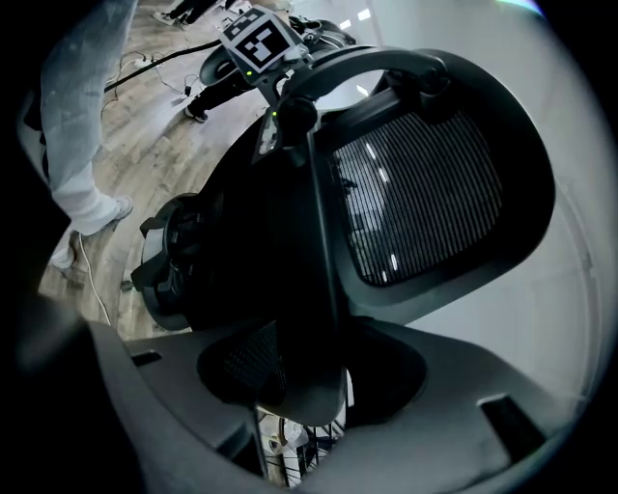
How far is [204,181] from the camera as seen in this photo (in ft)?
3.23
